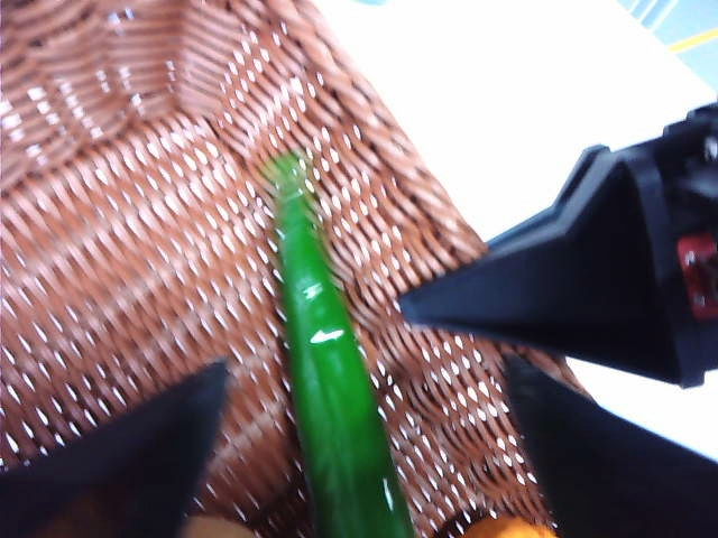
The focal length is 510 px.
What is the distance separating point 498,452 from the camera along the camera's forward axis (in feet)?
0.736

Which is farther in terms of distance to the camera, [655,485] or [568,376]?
[568,376]

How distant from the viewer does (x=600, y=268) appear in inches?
5.78

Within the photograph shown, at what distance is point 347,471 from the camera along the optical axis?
17.3cm

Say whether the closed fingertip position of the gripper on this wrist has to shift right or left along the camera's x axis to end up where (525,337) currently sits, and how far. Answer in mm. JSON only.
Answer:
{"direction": "right", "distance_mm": 52}

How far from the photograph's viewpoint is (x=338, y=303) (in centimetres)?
21.1

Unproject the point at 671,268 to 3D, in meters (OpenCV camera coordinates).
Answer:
(0.081, 0.000, 0.137)

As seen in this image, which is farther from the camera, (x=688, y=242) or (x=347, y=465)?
(x=347, y=465)

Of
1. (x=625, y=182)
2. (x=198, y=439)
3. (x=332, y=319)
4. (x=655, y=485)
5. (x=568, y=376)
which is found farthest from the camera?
(x=332, y=319)

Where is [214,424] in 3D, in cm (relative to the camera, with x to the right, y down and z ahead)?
(-3.2, 3.2, 10.6)

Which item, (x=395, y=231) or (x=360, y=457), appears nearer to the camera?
(x=360, y=457)

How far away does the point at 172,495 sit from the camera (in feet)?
0.295

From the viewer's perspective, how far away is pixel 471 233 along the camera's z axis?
187 millimetres

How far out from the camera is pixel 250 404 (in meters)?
0.219

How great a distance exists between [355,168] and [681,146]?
0.368 feet

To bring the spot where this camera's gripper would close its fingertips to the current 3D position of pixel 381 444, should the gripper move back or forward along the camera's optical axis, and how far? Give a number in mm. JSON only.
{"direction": "forward", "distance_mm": 49}

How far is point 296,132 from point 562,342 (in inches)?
5.32

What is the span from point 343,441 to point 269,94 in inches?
5.67

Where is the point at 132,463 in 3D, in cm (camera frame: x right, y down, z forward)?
(-3.8, 3.2, 8.3)

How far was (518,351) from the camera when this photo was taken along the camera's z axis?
7.46 inches

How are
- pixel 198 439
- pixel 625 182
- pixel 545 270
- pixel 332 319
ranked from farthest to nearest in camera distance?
1. pixel 332 319
2. pixel 545 270
3. pixel 625 182
4. pixel 198 439

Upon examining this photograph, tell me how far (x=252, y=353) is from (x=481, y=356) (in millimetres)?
99

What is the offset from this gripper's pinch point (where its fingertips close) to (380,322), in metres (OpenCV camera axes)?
(0.006, -0.003, 0.100)

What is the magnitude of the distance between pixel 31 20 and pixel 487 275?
0.172m

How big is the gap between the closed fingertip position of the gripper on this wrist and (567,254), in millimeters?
69

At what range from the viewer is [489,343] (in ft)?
0.656

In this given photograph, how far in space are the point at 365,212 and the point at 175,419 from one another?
13.2cm
